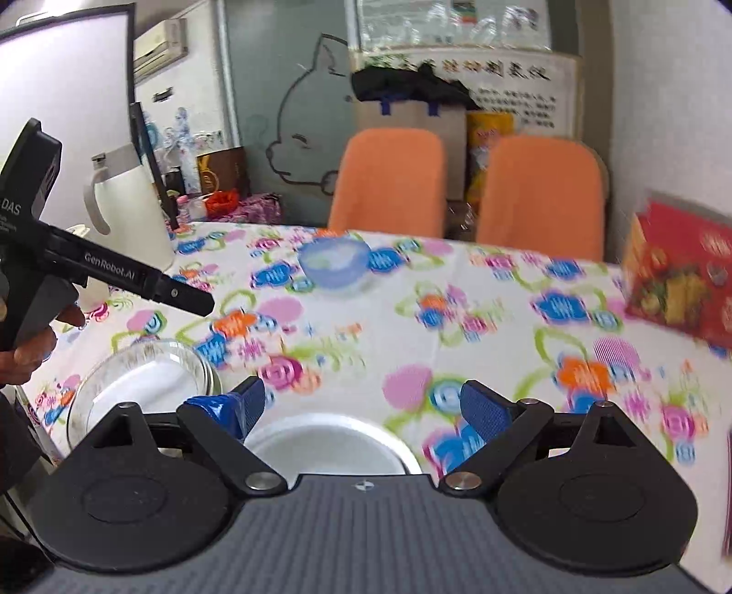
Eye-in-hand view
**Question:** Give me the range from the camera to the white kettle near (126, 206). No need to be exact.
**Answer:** 19 inches, roughly.

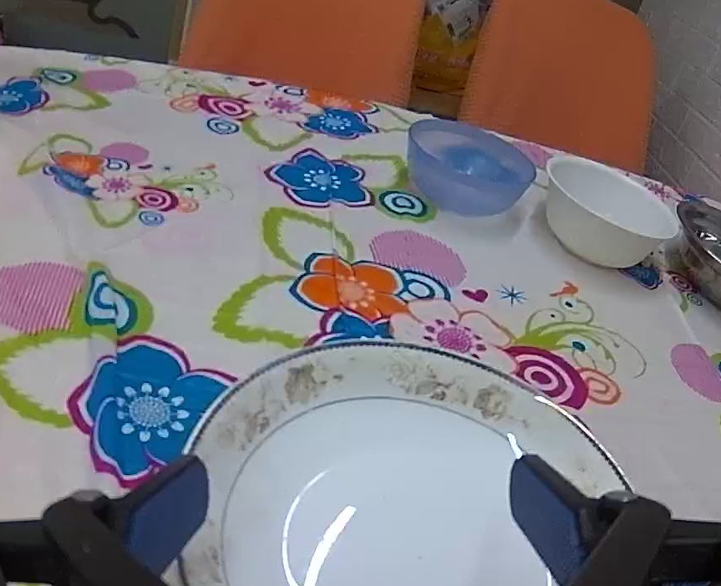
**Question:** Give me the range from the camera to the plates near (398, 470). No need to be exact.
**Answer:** 10 inches, roughly.

